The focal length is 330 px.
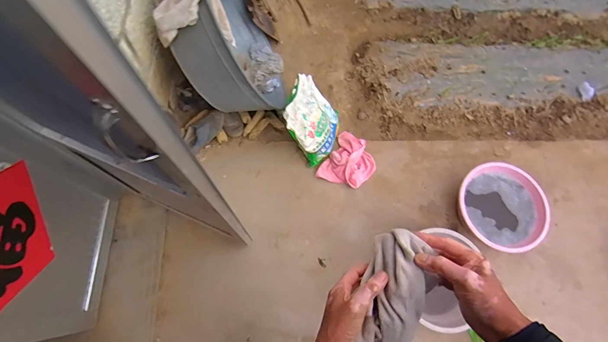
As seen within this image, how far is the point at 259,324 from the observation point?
129.4cm

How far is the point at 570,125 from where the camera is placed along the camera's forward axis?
167.5cm

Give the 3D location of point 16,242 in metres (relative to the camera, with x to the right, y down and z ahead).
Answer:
(-0.765, 0.191, 0.883)

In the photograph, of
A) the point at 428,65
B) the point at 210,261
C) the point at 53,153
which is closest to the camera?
the point at 53,153

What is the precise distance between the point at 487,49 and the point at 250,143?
4.545ft

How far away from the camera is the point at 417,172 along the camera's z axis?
1.537 metres

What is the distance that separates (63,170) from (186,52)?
1.891 ft

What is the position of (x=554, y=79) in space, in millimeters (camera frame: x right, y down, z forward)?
(1316, -484, 1745)

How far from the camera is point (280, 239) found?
4.593 feet

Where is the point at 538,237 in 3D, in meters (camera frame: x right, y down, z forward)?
(0.982, 0.276, 1.385)

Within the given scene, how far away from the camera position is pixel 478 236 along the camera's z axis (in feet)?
4.394

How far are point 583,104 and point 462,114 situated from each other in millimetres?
626

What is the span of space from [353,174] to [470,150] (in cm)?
59.9

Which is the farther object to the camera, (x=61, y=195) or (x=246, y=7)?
(x=246, y=7)

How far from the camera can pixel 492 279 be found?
43.6cm

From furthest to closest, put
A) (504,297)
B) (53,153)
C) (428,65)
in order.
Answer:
1. (428,65)
2. (53,153)
3. (504,297)

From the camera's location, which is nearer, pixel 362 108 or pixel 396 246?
pixel 396 246

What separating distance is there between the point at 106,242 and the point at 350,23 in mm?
1625

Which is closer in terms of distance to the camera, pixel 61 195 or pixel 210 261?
pixel 61 195

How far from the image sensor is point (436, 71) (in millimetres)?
1741

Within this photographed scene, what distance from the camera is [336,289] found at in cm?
49.8

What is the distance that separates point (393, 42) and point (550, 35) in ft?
3.054

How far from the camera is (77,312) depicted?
1.143 m
